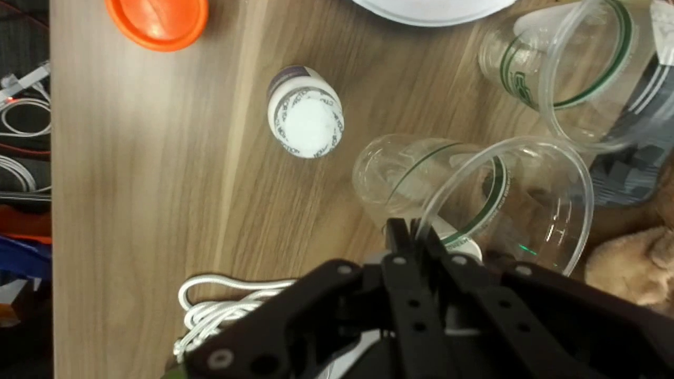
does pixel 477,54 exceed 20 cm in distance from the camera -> yes
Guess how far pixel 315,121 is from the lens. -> 21.8 cm
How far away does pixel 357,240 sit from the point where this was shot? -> 36.1 cm
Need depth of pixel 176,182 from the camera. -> 30.6 cm
